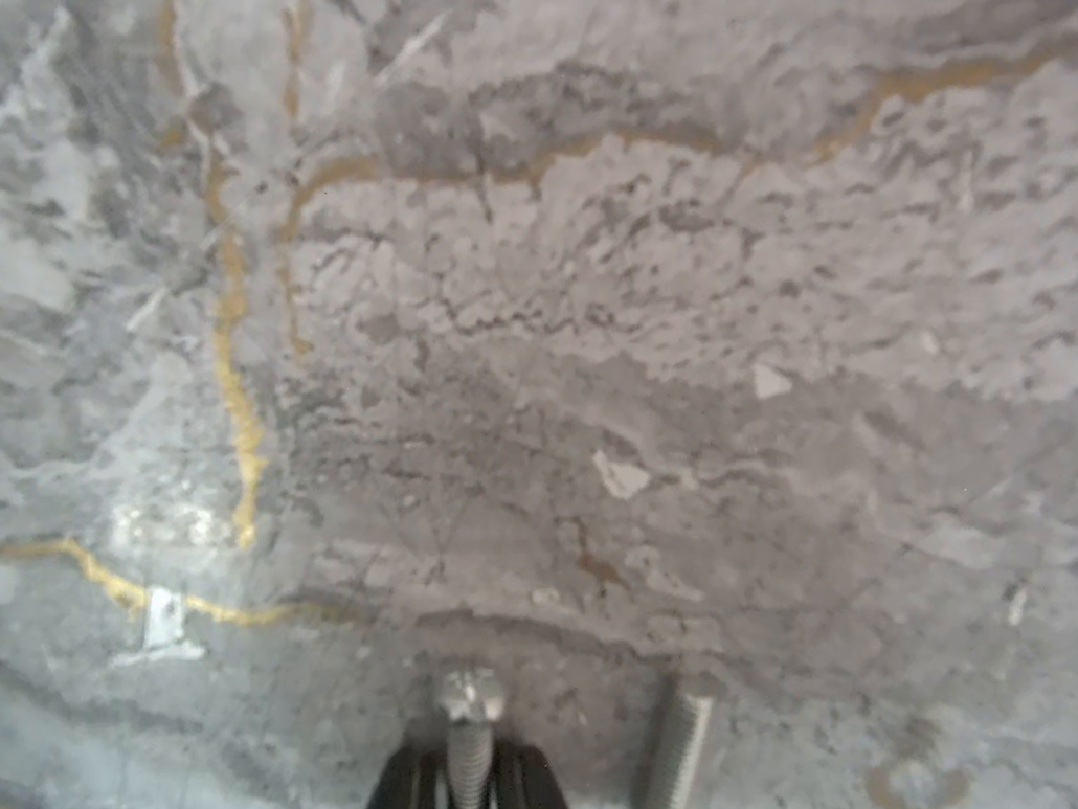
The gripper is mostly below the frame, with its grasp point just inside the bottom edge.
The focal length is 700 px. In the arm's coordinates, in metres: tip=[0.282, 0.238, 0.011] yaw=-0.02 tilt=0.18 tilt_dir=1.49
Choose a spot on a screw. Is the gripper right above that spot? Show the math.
Screw: at (467, 695)
Where the gripper would land: (481, 787)
Error right in the picture ≈ -0.002 m
Error up in the picture ≈ 0.014 m
Picture right, in the arm's axes = (cos(yaw), sin(yaw)) = (cos(-0.02), sin(-0.02)) = (1.000, -0.020)
Picture up, in the arm's axes = (-sin(yaw), cos(yaw)) = (0.020, 1.000)
Move = error right × picture right + error up × picture up = -0.002 × (1.000, -0.020) + 0.014 × (0.020, 1.000) = (-0.002, 0.014) m
New position = tip + move = (0.282, 0.238) + (-0.002, 0.014) = (0.280, 0.252) m
Length of the move = √((-0.002)² + 0.014²) = 0.014 m
Lined up (within 0.02 m)? 0.014 < 0.02, so yes
